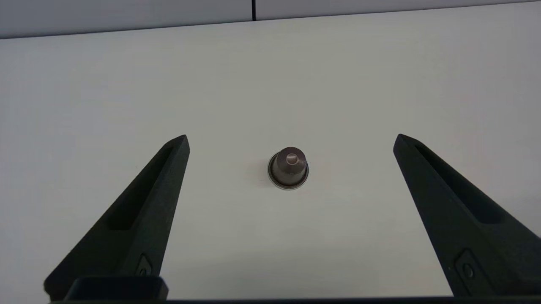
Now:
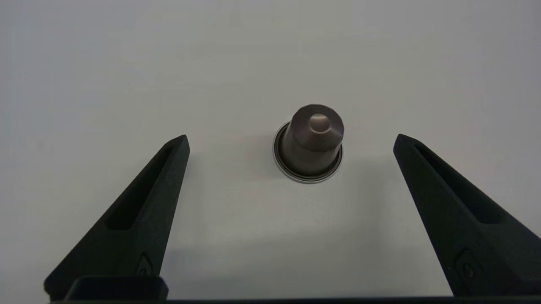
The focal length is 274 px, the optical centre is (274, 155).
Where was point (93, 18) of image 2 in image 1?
[151, 82]
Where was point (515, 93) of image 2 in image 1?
[422, 130]
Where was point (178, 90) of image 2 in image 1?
[209, 131]
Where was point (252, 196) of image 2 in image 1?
[255, 197]
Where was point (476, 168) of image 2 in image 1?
[390, 179]
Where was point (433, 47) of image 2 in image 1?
[373, 99]
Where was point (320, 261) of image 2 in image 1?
[294, 234]
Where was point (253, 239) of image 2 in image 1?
[256, 221]
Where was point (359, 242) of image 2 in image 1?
[317, 223]
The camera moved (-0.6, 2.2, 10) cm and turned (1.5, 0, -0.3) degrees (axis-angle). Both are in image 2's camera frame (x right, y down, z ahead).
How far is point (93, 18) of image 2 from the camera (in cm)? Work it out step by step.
Match in image 1: (151, 82)
Lens distortion: small
Corrected for the turn = (151, 82) rotated by (-1.5, 0, 0.3) degrees = (152, 89)
Parallax in y = 89 − 18 = 71 px
Pixels from centre = 89 − 155 = -66 px
Depth = (focal length × move down − pixels from centre × move ahead) ÷ parallax = (274 × 2.2 − (-66) × 10) ÷ 71 = (602.8 − (-660)) ÷ 71 = 1262.8 ÷ 71 = 17.8 cm
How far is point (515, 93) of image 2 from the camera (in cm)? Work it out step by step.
Match in image 1: (422, 130)
Lens distortion: small
Corrected for the turn = (422, 130) rotated by (-1.5, 0, 0.3) degrees = (422, 138)
Parallax in x = 422 − 515 = -93 px
Pixels from centre = 422 − 274 = 148 px
Depth = (focal length × move right − pixels from centre × move ahead) ÷ parallax = (274 × (-0.6) − 148 × 10) ÷ (-93) = (-164.4 − 1480) ÷ (-93) = -1644.4 ÷ (-93) = 17.7 cm
